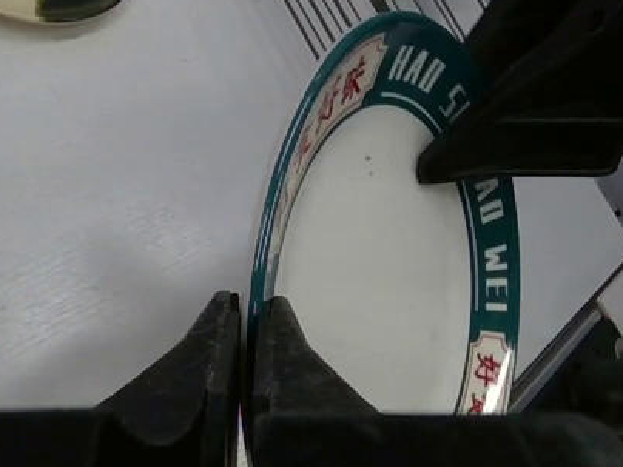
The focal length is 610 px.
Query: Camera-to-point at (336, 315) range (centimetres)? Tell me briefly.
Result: Roughly 20.1 cm.
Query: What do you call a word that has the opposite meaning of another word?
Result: A word with the opposite meaning is called an antonym.
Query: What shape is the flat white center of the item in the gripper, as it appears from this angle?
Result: Oval
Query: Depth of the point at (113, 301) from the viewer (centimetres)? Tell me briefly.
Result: Approximately 34.9 cm.
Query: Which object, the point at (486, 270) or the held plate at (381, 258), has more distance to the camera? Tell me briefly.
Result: The point at (486, 270), by depth.
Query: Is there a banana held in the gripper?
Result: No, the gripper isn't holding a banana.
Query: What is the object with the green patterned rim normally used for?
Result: It is normally used for serving or holding food.
